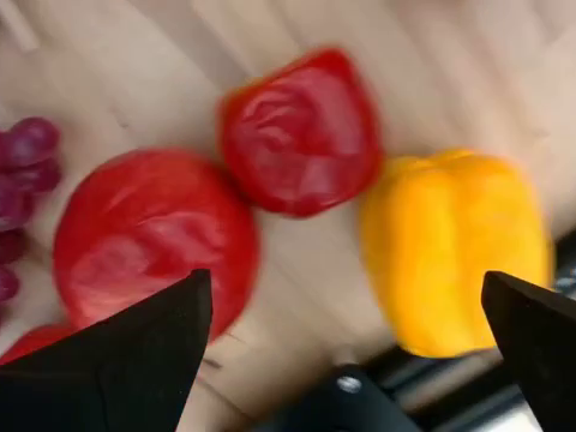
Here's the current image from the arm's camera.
Where do I need to move, side to side and up and down, to be pointing at the lumpy yellow bell pepper? -> 40 mm right and 4 mm up.
How deep is the lumpy yellow bell pepper relative to the fingertips, in the gripper's pointing direction? -> 39 mm.
